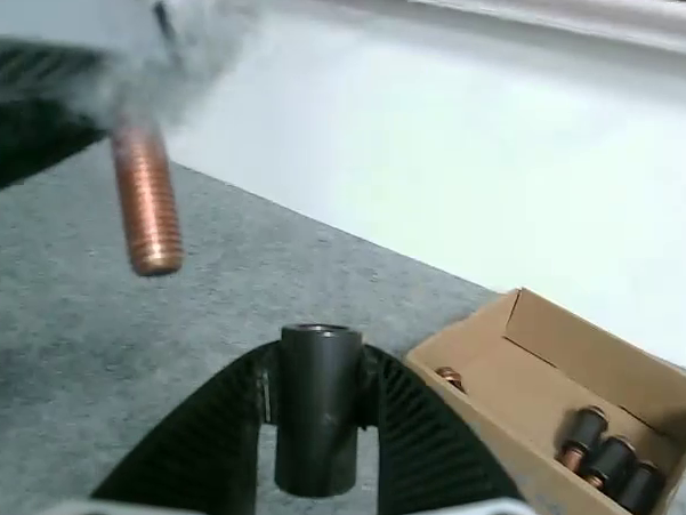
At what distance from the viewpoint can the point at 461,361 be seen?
393mm

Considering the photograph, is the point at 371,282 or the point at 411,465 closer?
the point at 411,465

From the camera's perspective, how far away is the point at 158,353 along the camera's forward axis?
0.36 m

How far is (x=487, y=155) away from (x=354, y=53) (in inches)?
6.44

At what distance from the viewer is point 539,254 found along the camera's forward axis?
47.7 centimetres

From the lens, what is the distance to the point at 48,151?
112 millimetres

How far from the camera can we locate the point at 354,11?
0.49 m

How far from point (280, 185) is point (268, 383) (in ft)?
1.66

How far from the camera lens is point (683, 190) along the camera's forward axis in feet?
1.32

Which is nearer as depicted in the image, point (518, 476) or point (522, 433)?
point (518, 476)

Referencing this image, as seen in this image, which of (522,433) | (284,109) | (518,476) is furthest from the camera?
(284,109)

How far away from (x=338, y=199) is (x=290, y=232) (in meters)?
0.07

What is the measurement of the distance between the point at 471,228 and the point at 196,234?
272mm

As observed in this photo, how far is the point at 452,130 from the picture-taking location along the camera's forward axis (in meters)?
0.48

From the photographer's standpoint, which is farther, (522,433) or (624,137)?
(624,137)

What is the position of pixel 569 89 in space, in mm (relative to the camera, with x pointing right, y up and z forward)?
(184, 136, 419)

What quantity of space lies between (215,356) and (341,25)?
33.3cm

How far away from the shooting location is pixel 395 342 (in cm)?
41.2

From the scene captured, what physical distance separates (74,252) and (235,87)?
0.840ft

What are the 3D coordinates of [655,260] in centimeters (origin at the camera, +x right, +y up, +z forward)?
(26.1, -0.3, 43.0)

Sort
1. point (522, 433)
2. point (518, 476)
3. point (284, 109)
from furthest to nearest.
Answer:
point (284, 109)
point (522, 433)
point (518, 476)

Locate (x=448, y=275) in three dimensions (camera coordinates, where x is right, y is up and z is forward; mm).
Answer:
(106, -18, 519)

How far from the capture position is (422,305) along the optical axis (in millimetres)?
465
